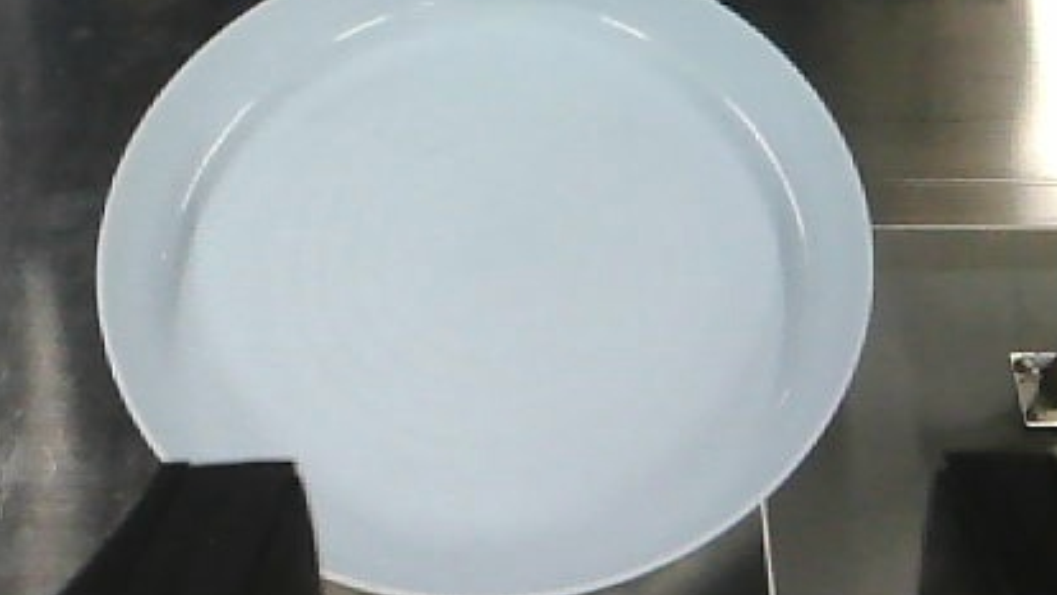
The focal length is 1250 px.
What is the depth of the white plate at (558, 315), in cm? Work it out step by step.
Real size ≈ 18.3 cm
Edge pixels: (198, 56), (782, 476)
Apparent size = √((782 − 198)² + (476 − 56)²) = 719 px
Distance from the camera = focal length × real size ÷ apparent size = 1250 × 18.3 ÷ 719 = 31.8 cm
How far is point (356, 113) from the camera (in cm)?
34.2
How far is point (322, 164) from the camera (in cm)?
33.4
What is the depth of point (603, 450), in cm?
29.5
